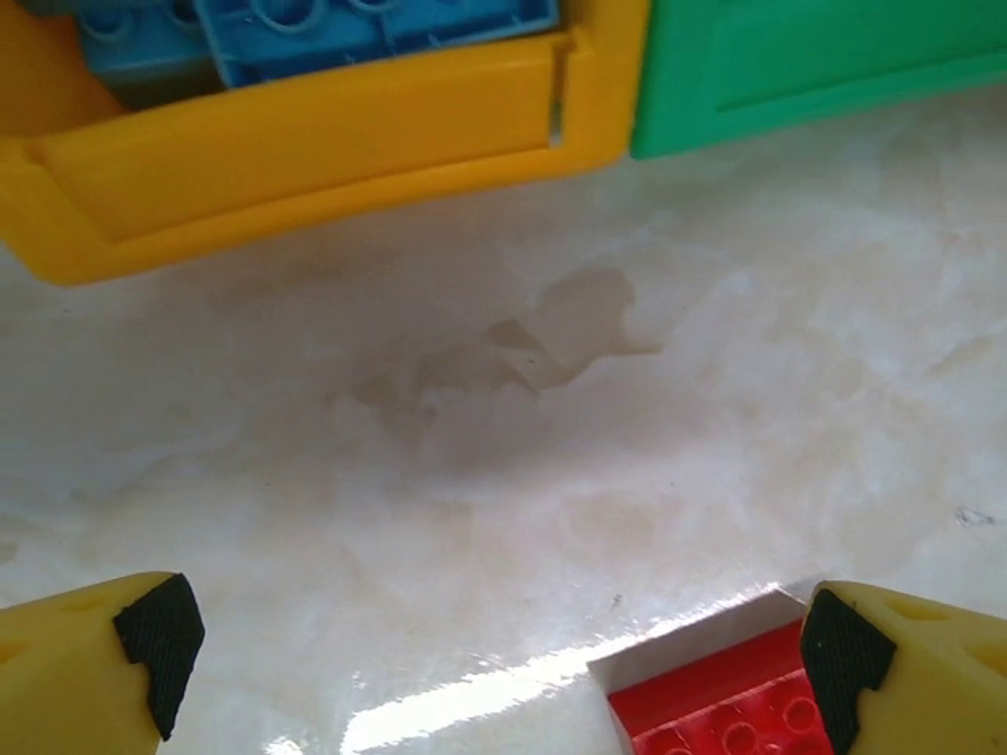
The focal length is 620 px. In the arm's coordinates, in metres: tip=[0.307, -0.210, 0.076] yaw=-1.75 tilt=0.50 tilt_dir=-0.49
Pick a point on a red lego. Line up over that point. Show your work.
Red lego: at (715, 710)
Going straight down, the gripper lands at: (456, 522)
Error right in the image ≈ 0.062 m
Error up in the image ≈ -0.044 m
Image right, in the arm's axes = (cos(yaw), sin(yaw)) = (cos(-1.75), sin(-1.75)) = (-0.178, -0.984)
Image up, in the arm's axes = (-sin(yaw), cos(yaw)) = (0.984, -0.178)
Move = error right × image right + error up × image up = 0.062 × (-0.178, -0.984) + (-0.044) × (0.984, -0.178) = (-0.054, -0.053) m
Target = tip + move = (0.307, -0.210) + (-0.054, -0.053) = (0.253, -0.263) m
Distance to move = √((-0.054)² + (-0.053)²) = 0.076 m
Lined up already (within 0.02 m)? 0.076 ≥ 0.02, so no
